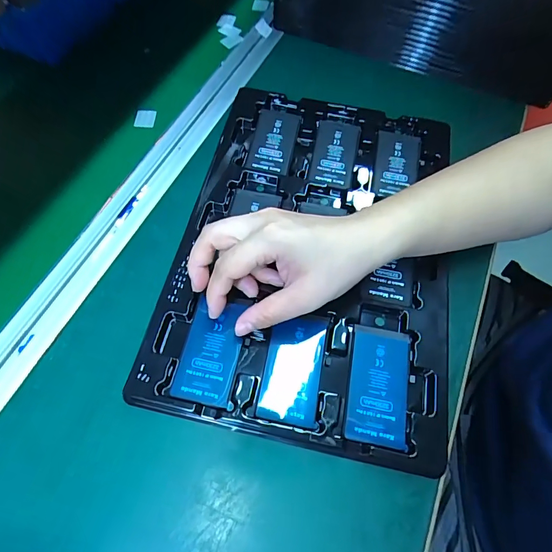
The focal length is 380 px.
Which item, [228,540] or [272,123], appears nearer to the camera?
[228,540]

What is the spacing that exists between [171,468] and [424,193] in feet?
0.892

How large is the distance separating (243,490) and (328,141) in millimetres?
319

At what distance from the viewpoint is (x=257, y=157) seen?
1.236 feet

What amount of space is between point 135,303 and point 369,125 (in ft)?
0.952

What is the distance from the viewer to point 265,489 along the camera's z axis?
0.857 feet

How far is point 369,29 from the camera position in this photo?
41.4 centimetres

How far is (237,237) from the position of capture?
27.1 centimetres

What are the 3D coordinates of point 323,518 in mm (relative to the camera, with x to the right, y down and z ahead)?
(32, 161, 257)

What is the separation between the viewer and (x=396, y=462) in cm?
26.6

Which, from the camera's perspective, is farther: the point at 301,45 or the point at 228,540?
the point at 301,45

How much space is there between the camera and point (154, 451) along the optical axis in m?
0.267

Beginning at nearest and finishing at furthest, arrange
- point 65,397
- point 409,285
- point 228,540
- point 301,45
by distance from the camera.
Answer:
point 228,540
point 65,397
point 409,285
point 301,45

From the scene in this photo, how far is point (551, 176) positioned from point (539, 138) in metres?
0.036

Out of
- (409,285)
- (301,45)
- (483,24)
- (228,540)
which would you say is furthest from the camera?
(301,45)

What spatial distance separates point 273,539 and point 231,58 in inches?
19.05

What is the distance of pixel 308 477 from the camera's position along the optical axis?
10.48 inches

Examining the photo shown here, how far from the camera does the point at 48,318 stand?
1.012 feet

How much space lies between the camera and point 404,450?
266mm

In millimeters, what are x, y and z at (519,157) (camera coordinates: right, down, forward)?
(194, -95, 305)

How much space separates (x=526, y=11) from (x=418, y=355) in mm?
416

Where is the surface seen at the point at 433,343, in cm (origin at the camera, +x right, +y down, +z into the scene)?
(12.2, 5.2, 29.8)

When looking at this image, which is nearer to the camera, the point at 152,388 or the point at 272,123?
the point at 152,388
